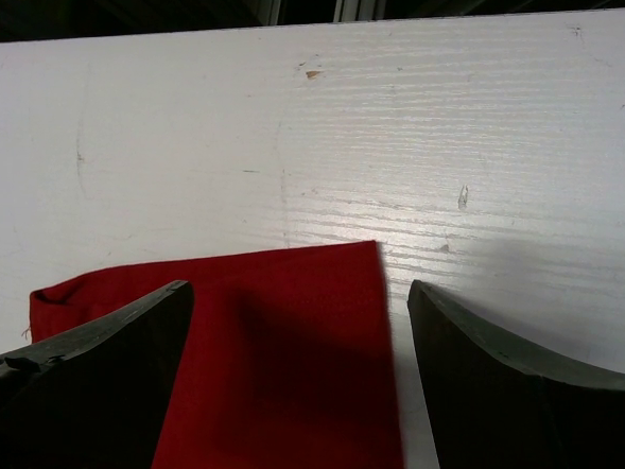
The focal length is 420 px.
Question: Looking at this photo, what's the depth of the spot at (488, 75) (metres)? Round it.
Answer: The camera is 0.15 metres from the spot at (488, 75).

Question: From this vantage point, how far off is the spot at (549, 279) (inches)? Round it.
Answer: 5 inches, roughly.

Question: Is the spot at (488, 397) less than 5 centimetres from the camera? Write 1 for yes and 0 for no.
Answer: 0

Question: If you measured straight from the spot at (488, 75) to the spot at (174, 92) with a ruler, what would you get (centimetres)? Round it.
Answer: Roughly 14 centimetres in a straight line.

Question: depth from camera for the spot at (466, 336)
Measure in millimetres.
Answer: 96 millimetres, roughly.

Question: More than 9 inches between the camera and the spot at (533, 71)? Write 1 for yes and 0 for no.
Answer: 0

